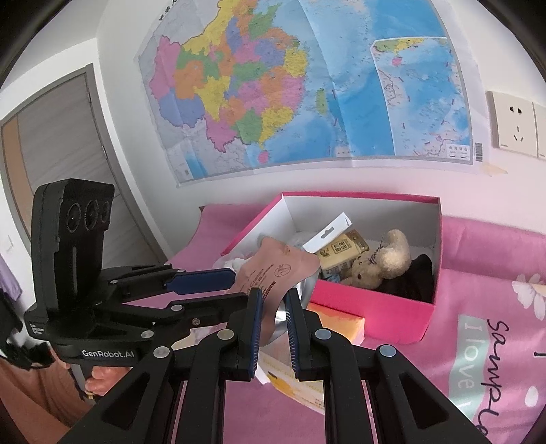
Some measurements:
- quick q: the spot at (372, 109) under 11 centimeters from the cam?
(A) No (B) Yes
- (A)
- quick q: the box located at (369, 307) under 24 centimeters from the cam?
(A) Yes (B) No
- (A)
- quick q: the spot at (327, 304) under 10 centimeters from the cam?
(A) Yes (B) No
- (B)
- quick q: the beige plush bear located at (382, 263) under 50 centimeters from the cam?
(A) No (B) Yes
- (B)
